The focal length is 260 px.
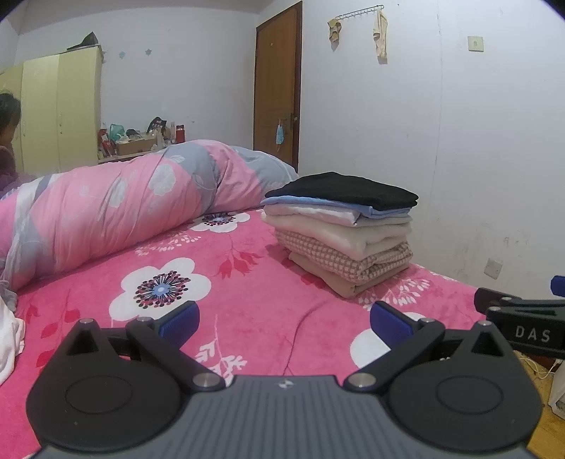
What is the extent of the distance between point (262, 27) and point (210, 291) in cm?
283.6

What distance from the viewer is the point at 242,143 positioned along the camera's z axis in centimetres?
272.4

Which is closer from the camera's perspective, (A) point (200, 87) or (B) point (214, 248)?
(B) point (214, 248)

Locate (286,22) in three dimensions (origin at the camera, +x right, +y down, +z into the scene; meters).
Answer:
(0.016, -1.967, 1.758)

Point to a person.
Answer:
(9, 141)

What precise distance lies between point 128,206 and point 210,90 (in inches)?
88.00

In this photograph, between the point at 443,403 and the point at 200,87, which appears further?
the point at 200,87

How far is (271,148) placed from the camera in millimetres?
2421

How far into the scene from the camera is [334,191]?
0.486 m

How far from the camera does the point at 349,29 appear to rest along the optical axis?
1309mm

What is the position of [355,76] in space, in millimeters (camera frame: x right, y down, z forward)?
(458, -1071, 1425)

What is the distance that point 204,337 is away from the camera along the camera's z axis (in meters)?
0.422

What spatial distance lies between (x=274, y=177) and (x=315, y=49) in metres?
1.400

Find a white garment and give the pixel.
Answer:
(9, 339)

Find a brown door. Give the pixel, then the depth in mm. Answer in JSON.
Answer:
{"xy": [277, 88], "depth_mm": 2127}

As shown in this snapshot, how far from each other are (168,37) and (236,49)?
768 mm

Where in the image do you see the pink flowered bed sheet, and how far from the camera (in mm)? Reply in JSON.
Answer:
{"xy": [254, 307], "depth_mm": 506}

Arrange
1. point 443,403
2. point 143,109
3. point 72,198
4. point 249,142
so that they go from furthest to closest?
point 249,142 → point 143,109 → point 72,198 → point 443,403

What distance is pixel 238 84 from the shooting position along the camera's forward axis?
2439mm

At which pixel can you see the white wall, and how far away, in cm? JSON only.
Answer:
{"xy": [441, 141], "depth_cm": 108.1}

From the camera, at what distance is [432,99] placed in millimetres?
1046

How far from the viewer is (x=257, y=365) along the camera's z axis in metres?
0.368

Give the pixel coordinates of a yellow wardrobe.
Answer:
[60, 109]
